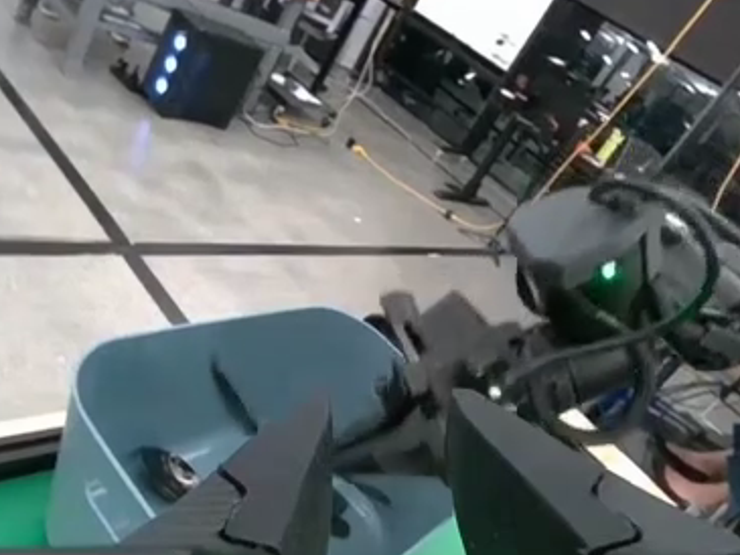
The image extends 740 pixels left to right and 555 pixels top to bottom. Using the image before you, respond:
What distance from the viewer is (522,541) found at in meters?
0.074

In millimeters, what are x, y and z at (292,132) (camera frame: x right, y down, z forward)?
(-481, -891, 4064)

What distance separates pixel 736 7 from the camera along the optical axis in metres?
4.375

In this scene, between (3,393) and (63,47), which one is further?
(63,47)

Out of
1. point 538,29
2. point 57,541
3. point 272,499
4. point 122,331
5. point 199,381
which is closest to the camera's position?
point 272,499

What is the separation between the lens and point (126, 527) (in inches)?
11.64

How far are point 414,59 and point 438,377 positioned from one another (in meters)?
5.701

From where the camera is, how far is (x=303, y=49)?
4.817 metres

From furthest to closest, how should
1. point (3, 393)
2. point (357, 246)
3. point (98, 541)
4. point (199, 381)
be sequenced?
1. point (357, 246)
2. point (3, 393)
3. point (199, 381)
4. point (98, 541)

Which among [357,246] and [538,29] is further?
[538,29]

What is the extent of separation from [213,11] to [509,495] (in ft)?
11.647

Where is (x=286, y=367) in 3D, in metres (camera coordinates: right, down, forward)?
(-0.067, 0.072, 0.522)

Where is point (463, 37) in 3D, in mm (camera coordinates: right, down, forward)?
(732, -1911, 5356)

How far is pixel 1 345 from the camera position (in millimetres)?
1519

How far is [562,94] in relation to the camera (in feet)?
13.407

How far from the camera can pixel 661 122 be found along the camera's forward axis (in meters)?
4.553

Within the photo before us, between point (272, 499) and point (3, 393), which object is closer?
point (272, 499)

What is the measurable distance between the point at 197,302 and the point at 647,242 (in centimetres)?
189.1

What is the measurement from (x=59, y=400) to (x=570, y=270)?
4.709 ft

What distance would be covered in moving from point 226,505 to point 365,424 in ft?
1.151

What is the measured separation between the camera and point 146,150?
2811 millimetres

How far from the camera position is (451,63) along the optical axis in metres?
5.574

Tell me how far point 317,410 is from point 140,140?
299.5 centimetres
